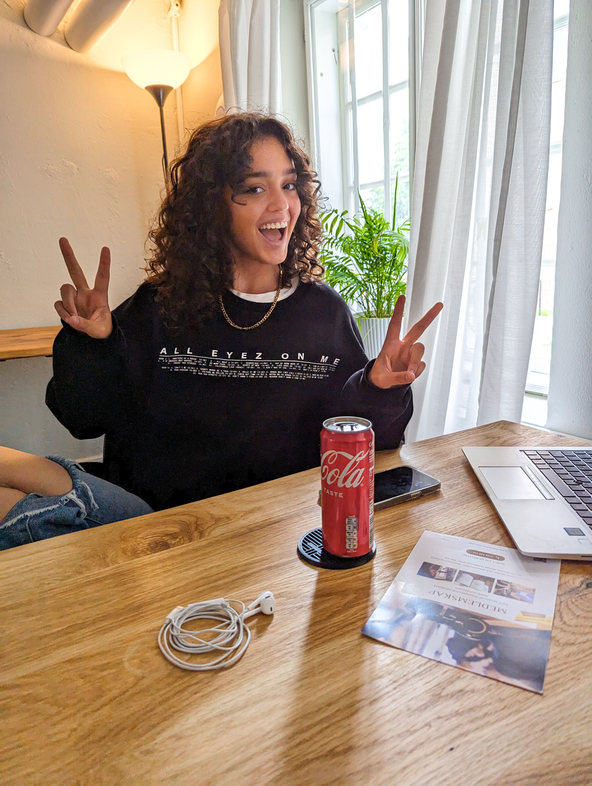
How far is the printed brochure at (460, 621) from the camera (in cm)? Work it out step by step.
Edge pixels: (361, 630), (542, 687)
True span parallel to the image plane ~ 20.2 cm
Span in pixels = sqrt((542 - 361)**2 + (687 - 630)**2) = 190 px
Focal length ~ 540 px
Distance from the camera = focal length * true span / span in pixels = 540 * 20.2 / 190 = 57.4 cm
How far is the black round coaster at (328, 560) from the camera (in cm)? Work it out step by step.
Edge pixels: (299, 539), (368, 561)
True span parallel to the image plane ~ 9.2 cm
Span in pixels = sqrt((368 - 299)**2 + (561 - 539)**2) = 72 px
Distance from the camera = focal length * true span / span in pixels = 540 * 9.2 / 72 = 69.0 cm
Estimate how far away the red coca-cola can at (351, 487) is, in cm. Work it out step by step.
Edge pixels: (347, 416), (347, 558)
True span parallel to the image plane ~ 17.1 cm
Span in pixels = 558 - 416 = 142 px
Distance from the camera = focal length * true span / span in pixels = 540 * 17.1 / 142 = 65.0 cm
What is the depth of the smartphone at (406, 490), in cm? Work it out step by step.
Edge pixels: (374, 501), (439, 480)
True span parallel to the image plane ~ 11.0 cm
Span in pixels = sqrt((439 - 374)**2 + (501 - 480)**2) = 68 px
Distance from the camera = focal length * true span / span in pixels = 540 * 11.0 / 68 = 87.4 cm
